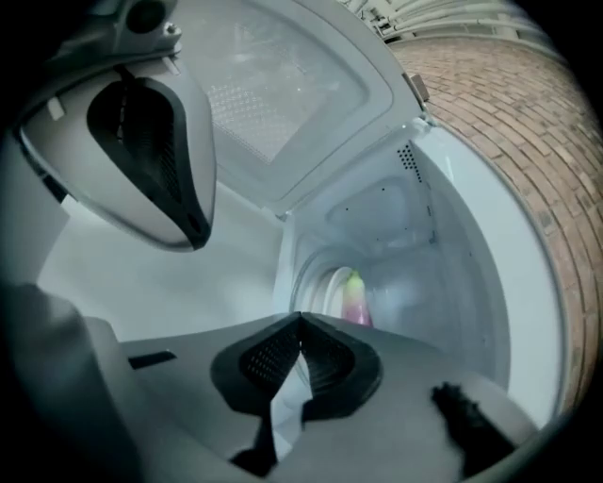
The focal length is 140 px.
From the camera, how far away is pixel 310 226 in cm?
22.3

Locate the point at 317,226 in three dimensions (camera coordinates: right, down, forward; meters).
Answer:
(0.024, -0.022, 0.227)

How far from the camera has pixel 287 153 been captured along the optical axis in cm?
14.6

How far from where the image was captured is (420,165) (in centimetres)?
10.9

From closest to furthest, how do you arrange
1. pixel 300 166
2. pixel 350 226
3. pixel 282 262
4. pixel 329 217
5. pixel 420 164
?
pixel 420 164 → pixel 300 166 → pixel 282 262 → pixel 329 217 → pixel 350 226

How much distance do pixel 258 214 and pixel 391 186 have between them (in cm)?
19.8

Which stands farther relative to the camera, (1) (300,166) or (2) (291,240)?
(2) (291,240)

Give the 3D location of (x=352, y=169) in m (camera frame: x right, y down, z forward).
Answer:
(0.055, -0.079, 0.142)

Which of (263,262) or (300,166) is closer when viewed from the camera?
(300,166)

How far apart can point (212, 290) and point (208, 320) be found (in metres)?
0.035

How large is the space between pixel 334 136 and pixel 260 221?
0.159 m

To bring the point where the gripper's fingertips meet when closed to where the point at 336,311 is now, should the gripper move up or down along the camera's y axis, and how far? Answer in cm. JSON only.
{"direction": "down", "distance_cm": 5.0}

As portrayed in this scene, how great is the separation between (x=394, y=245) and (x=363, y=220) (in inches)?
4.62

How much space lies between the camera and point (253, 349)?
5.5 centimetres

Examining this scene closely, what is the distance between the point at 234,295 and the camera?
15.8cm

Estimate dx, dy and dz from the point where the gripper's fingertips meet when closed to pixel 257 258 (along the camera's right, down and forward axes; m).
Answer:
(-0.057, -0.028, 0.091)

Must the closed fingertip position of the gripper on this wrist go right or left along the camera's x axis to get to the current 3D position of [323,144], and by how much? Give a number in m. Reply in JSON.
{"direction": "right", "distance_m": 0.029}

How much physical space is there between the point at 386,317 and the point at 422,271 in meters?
0.130

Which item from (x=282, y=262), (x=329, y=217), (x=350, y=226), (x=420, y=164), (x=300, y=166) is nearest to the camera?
(x=420, y=164)

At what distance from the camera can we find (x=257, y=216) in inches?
8.71

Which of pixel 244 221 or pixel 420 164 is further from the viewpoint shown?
pixel 244 221

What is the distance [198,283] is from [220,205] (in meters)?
0.114

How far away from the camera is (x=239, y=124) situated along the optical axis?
0.409 ft

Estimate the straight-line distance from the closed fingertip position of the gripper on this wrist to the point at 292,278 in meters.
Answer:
0.060

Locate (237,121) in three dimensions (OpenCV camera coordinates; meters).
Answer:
(-0.071, -0.132, 0.122)

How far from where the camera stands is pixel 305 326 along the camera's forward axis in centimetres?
9.5

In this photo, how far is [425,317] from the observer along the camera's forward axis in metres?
0.211
